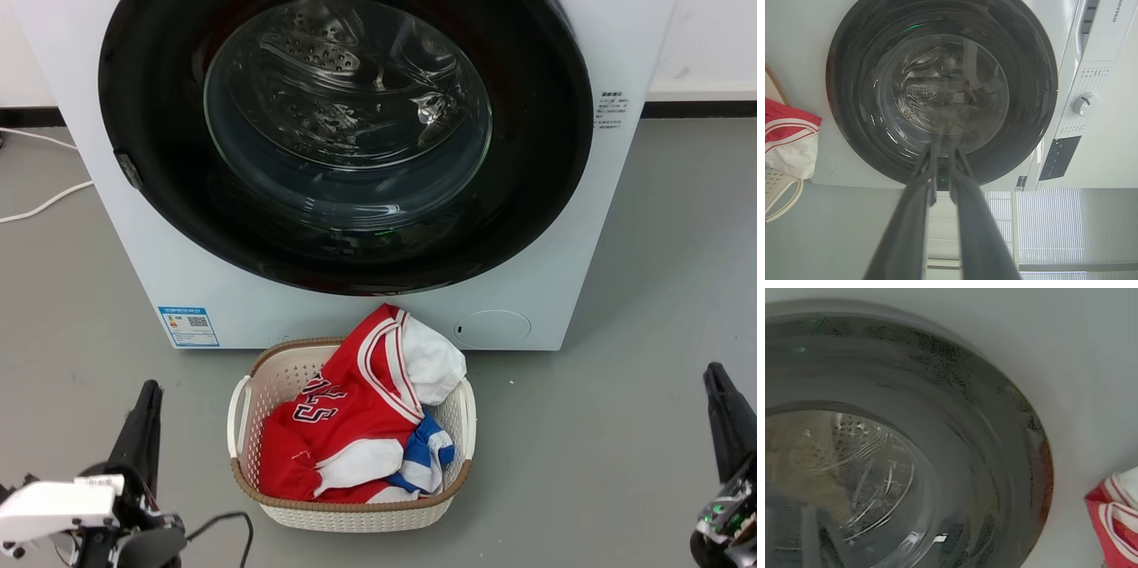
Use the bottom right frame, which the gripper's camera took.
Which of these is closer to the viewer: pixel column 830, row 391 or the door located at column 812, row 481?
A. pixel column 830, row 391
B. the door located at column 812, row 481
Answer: A. pixel column 830, row 391
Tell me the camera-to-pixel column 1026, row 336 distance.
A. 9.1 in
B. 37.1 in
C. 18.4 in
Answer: C. 18.4 in
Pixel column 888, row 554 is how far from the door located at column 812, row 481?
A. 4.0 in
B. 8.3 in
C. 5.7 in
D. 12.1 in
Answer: C. 5.7 in
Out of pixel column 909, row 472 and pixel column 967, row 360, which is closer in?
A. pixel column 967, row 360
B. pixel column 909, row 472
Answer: A. pixel column 967, row 360
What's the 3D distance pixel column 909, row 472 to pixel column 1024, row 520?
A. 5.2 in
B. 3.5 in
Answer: A. 5.2 in
